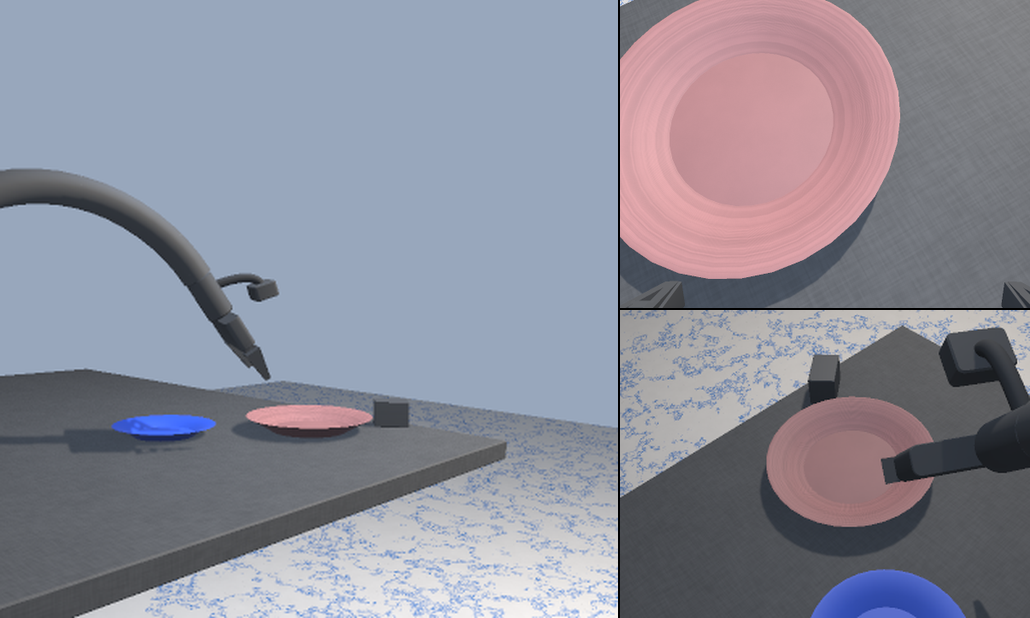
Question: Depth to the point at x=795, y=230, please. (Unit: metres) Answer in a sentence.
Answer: The point at x=795, y=230 has a depth from the camera of 0.207 m.

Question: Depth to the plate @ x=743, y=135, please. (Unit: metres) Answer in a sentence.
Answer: The plate @ x=743, y=135 has a depth from the camera of 0.246 m.

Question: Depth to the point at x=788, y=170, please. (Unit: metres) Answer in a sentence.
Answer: The point at x=788, y=170 has a depth from the camera of 0.233 m.

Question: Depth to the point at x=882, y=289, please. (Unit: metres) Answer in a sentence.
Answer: The point at x=882, y=289 has a depth from the camera of 0.204 m.

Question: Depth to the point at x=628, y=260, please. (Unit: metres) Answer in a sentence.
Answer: The point at x=628, y=260 has a depth from the camera of 0.229 m.

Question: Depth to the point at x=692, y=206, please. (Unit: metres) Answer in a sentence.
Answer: The point at x=692, y=206 has a depth from the camera of 0.229 m.

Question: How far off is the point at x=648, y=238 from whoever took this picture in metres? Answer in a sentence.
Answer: Seen from the camera, the point at x=648, y=238 lies at a depth of 0.210 m.

